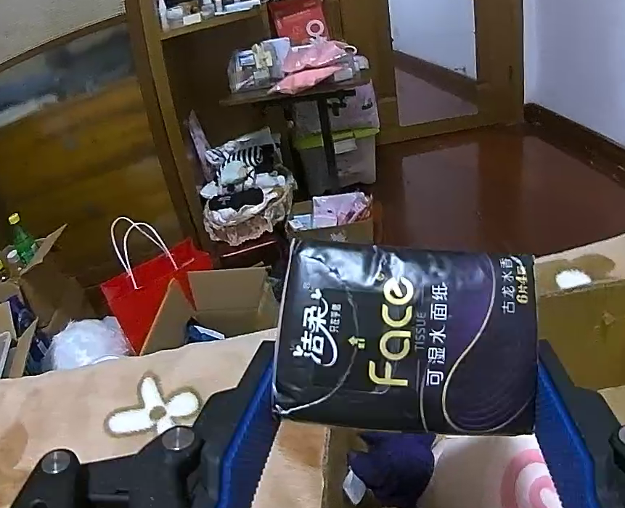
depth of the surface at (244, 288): 83cm
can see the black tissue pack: YES
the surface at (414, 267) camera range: 11cm
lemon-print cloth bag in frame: NO
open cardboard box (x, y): (615, 312)
